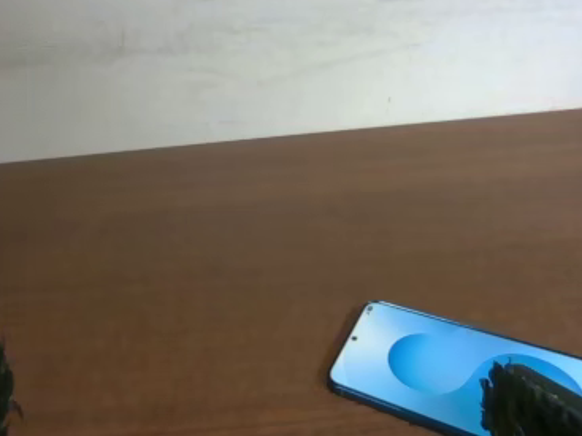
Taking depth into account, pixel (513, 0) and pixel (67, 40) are 489 mm apart.
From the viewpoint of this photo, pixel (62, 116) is 600 mm away.
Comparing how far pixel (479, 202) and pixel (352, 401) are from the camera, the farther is pixel (479, 202).
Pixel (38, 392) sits 316 mm from the camera.
